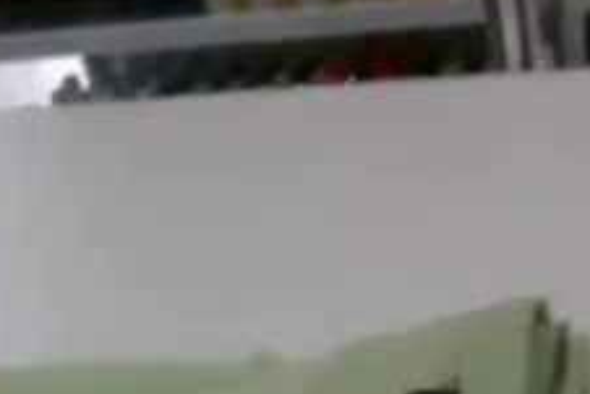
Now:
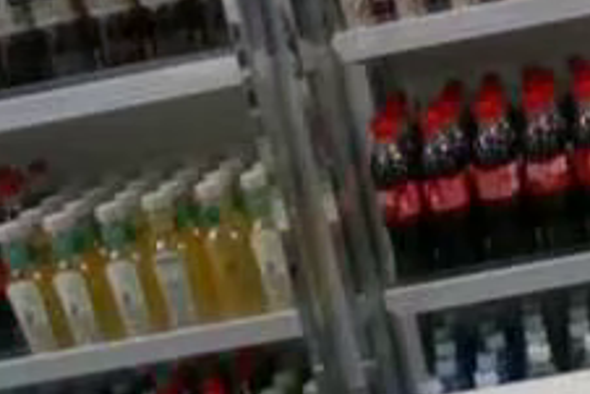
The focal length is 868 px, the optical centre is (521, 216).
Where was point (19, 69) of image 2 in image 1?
out of view
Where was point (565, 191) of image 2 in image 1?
out of view
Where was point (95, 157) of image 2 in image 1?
out of view
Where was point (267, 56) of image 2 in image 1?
out of view
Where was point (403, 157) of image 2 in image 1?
out of view
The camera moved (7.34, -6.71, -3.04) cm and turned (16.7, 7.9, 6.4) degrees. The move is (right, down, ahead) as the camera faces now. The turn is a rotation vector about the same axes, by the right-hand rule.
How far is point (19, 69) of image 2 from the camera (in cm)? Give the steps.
Same point in image 1: out of view, so can't triangulate
Estimated depth ≈ 121.2 cm
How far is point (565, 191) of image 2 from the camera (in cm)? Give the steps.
Same point in image 1: out of view, so can't triangulate
Estimated depth ≈ 120.3 cm
